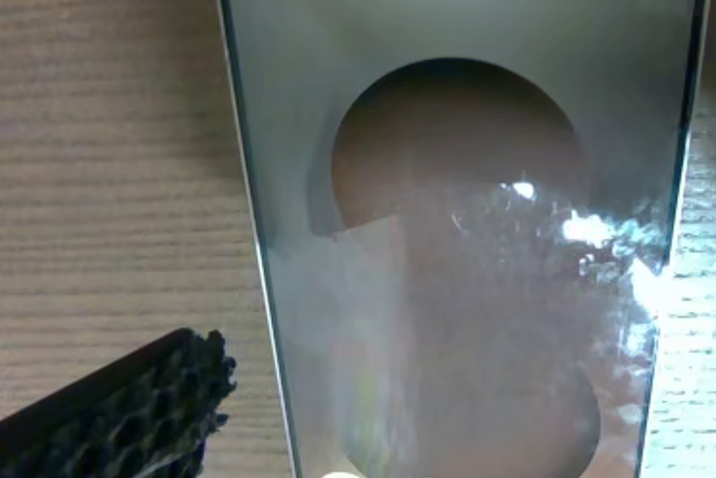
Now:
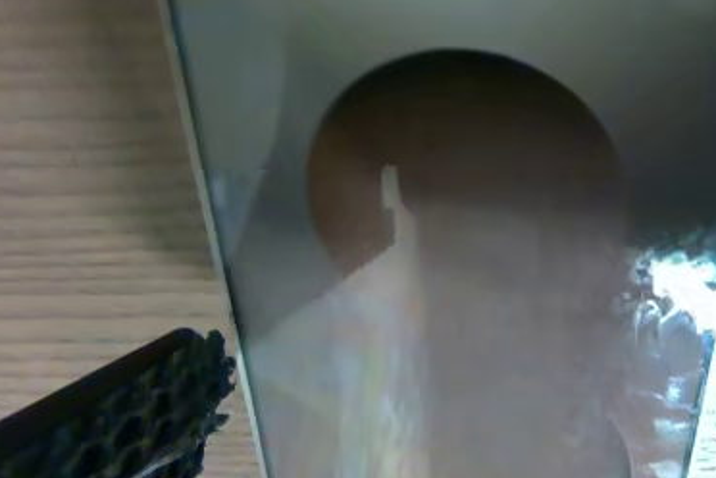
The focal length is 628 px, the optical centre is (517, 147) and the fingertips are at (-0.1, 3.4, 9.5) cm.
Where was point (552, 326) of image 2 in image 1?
[530, 286]
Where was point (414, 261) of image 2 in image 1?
[417, 233]
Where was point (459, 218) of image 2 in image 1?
[452, 197]
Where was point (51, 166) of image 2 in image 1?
[115, 159]
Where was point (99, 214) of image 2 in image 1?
[154, 200]
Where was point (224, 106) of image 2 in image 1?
[270, 104]
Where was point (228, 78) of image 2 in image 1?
[274, 81]
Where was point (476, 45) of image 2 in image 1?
[469, 54]
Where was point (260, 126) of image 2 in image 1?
[294, 123]
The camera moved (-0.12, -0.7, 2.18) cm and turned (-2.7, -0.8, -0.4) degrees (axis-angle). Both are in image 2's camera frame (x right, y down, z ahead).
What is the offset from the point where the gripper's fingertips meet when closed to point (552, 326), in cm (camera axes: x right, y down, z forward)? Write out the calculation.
Match in image 1: (530, 286)
Lens distortion: small
Without the rotation = (530, 286) rotated by (2.7, 0.8, 0.4) degrees = (538, 255)
Parallax in y = 255 - 326 = -71 px
Pixels from centre = 255 - 147 = 108 px
Depth = (focal length * move down - pixels from centre * move ahead) / parallax = (628 * (-0.7) - 108 * 2.18) / (-71) = (-439.6 - 235.44) / (-71) = -675.04 / (-71) = 9.5 cm
Right of the camera = (x - centre x) * depth / focal length = (552 - 517) * 9.5 / 628 = 0.5 cm
Down from the camera = (y - centre y) * depth / focal length = (326 - 147) * 9.5 / 628 = 2.7 cm
From the fingertips = (right, down, depth) - fingertips = (0.5, 2.7, 9.5) - (-0.1, 3.4, 9.5) = (0.6, -0.7, 0.0) cm
Between the fingers? yes
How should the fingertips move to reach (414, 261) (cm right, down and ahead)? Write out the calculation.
Match in image 1: (417, 233)
Lens distortion: small
Without the rotation = (417, 233) rotated by (2.7, 0.8, 0.4) degrees = (426, 202)
Parallax in y = 202 - 261 = -59 px
Pixels from centre = 202 - 147 = 55 px
Depth = (focal length * move down - pixels from centre * move ahead) / parallax = (628 * (-0.7) - 55 * 2.18) / (-59) = (-439.6 - 119.9) / (-59) = -559.5 / (-59) = 9.5 cm
Right of the camera = (x - centre x) * depth / focal length = (414 - 517) * 9.5 / 628 = -1.6 cm
Down from the camera = (y - centre y) * depth / focal length = (261 - 147) * 9.5 / 628 = 1.7 cm
From the fingertips = (right, down, depth) - fingertips = (-1.6, 1.7, 9.5) - (-0.1, 3.4, 9.5) = (-1.5, -1.7, 0.0) cm
Between the fingers? maybe
